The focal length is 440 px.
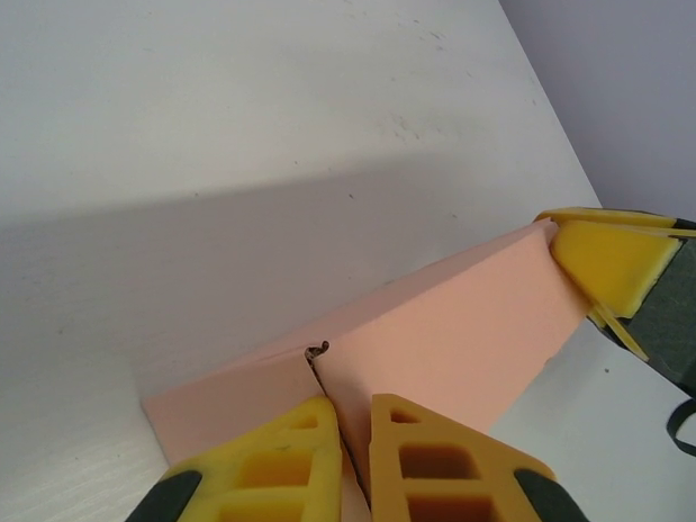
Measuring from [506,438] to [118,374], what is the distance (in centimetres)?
22.2

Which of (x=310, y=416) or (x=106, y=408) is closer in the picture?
(x=310, y=416)

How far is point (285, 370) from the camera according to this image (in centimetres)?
9.3

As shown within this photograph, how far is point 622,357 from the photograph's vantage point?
0.417m

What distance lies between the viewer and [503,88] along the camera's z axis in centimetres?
46.0

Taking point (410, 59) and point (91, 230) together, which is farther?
point (410, 59)

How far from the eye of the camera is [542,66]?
2.114 ft

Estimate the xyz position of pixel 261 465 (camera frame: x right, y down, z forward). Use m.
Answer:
(-0.014, 0.033, 0.070)

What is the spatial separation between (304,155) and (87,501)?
0.181 meters

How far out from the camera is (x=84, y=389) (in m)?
0.142

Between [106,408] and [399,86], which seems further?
[399,86]

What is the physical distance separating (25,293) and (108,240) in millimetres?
33

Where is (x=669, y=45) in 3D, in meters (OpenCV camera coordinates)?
(0.396, -0.265, 0.544)

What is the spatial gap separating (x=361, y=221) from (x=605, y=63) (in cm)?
53.6

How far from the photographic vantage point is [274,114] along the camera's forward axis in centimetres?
24.0

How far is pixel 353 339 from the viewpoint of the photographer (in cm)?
9.3

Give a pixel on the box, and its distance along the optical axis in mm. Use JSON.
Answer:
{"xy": [458, 327], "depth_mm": 117}

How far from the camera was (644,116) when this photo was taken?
0.575 metres
